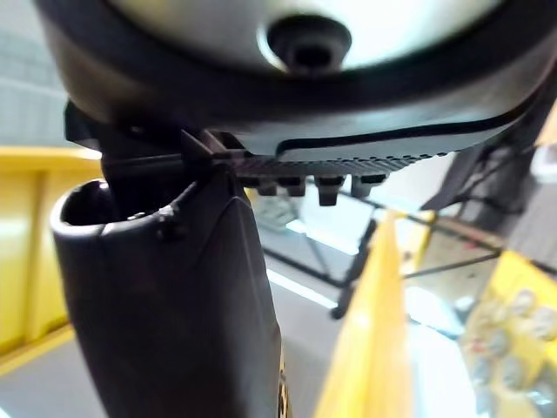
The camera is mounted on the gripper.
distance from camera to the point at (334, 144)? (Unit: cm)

6.8

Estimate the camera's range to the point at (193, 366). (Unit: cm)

6.5

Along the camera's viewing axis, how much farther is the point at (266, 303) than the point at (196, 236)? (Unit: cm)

2.6

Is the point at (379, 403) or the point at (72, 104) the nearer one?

point at (72, 104)

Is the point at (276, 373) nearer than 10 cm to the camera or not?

yes

